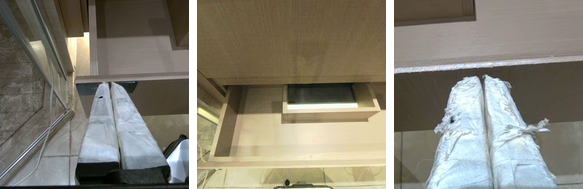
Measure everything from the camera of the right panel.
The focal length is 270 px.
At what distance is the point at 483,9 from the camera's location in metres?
0.494

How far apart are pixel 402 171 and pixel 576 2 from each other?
51.1 centimetres

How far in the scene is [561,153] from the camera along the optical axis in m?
0.652

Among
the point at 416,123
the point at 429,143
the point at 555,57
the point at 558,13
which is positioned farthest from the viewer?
the point at 429,143

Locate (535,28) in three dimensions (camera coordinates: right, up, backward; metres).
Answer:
(0.079, 0.114, -0.484)

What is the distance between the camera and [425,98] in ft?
0.920

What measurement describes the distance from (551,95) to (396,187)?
0.479 metres

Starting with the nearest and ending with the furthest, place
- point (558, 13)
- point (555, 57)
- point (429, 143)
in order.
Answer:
point (555, 57)
point (558, 13)
point (429, 143)

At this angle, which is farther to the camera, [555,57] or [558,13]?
[558,13]

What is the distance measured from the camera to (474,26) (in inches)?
18.92

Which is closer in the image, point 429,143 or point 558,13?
point 558,13

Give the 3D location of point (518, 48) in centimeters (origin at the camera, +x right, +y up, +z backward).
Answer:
(4.9, 7.8, -47.1)

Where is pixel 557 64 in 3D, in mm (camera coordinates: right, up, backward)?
(58, 25, -240)

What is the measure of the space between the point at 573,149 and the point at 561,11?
1.069 feet

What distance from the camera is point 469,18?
48.6cm

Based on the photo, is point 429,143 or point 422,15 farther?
point 429,143

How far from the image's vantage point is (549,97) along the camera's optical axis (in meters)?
0.311

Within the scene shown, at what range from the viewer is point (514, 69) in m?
0.234

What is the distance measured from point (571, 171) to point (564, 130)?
9.6 centimetres

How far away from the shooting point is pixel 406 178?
62.4 centimetres

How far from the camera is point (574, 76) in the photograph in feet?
0.869

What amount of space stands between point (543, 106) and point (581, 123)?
380 mm

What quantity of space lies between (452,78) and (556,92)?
117 mm
